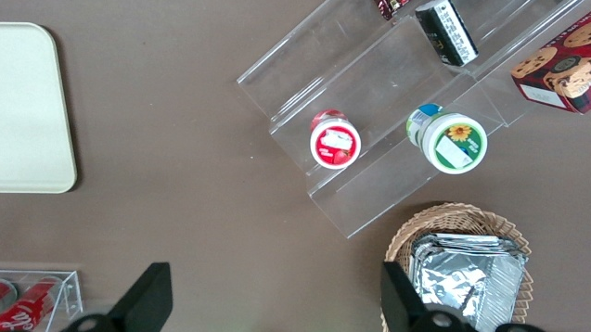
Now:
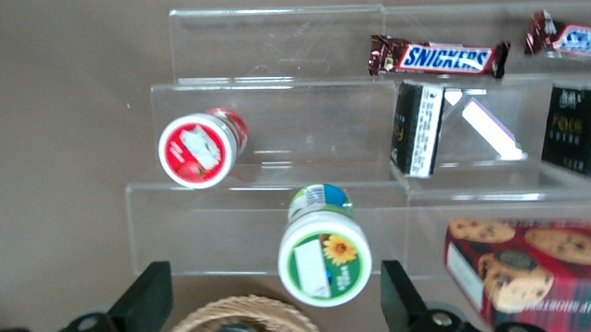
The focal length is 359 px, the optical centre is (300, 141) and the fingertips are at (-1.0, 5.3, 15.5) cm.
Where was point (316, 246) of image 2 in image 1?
[446, 139]
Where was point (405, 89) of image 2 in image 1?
[422, 15]
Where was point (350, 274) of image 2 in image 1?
[474, 140]
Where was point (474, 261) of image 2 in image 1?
[541, 83]
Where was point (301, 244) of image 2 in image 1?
[437, 144]
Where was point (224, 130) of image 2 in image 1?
[341, 121]
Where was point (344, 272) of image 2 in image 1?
[471, 141]
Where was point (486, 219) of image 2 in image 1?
[533, 53]
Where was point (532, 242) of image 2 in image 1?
[570, 45]
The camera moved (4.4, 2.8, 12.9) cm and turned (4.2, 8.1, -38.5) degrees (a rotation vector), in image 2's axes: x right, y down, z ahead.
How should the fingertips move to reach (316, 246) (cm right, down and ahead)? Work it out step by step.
Same point in image 1: (446, 139)
Lens distortion: small
Corrected for the turn = (446, 139) rotated by (-4.2, -8.1, 38.5) degrees = (357, 236)
Parallax in x = 357 − 316 = 41 px
Pixels from centre = 357 − 300 = 57 px
Depth = (focal length × move right − pixels from centre × move ahead) ÷ parallax = (359 × 4.4 − 57 × 12.9) ÷ 41 = (1579.6 − 735.3) ÷ 41 = 844.3 ÷ 41 = 20.6 cm
Right of the camera = (x − centre x) × depth ÷ focal length = (316 − 300) × 20.6 ÷ 359 = 0.9 cm
Down from the camera = (y − centre y) × depth ÷ focal length = (246 − 141) × 20.6 ÷ 359 = 6.0 cm
Offset = (right, down, depth) − fingertips = (0.9, 6.0, 20.6) − (-1.0, 5.3, 15.5) = (1.9, 0.7, 5.1) cm
Between the fingers? no
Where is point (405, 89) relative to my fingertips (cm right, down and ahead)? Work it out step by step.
Same point in image 1: (422, 15)
Lens distortion: small
Corrected for the turn = (422, 15) rotated by (-4.2, -8.1, 38.5) degrees = (410, 128)
Parallax in y = 128 − 89 = 39 px
Pixels from centre = 128 − 141 = -13 px
Depth = (focal length × move down − pixels from centre × move ahead) ÷ parallax = (359 × 2.8 − (-13) × 12.9) ÷ 39 = (1005.2 − (-167.7)) ÷ 39 = 1172.9 ÷ 39 = 30.1 cm
Right of the camera = (x − centre x) × depth ÷ focal length = (405 − 300) × 30.1 ÷ 359 = 8.8 cm
Down from the camera = (y − centre y) × depth ÷ focal length = (89 − 141) × 30.1 ÷ 359 = -4.4 cm
Offset = (right, down, depth) − fingertips = (8.8, -4.4, 30.1) − (-1.0, 5.3, 15.5) = (9.8, -9.7, 14.6) cm
Between the fingers? no
